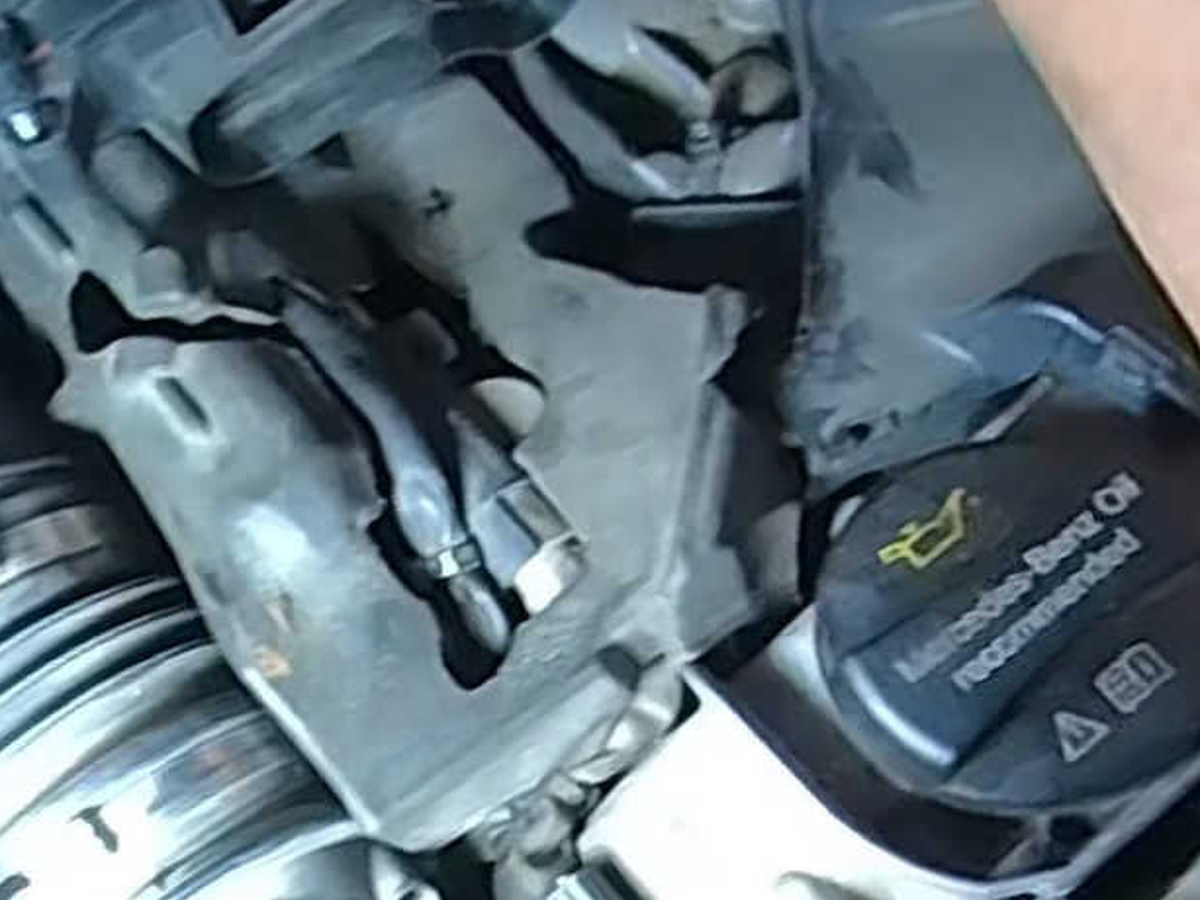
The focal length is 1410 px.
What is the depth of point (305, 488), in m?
0.250
